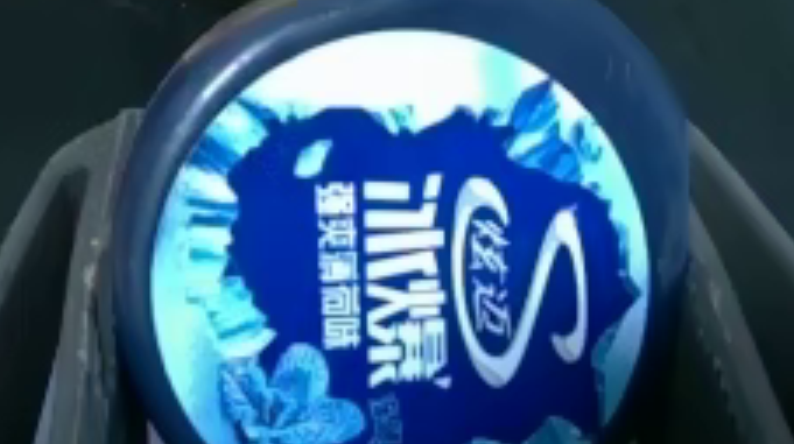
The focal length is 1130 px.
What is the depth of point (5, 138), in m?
0.234
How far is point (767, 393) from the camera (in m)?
0.083
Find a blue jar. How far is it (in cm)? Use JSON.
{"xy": [403, 218], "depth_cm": 8.9}
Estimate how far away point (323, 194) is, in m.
0.088
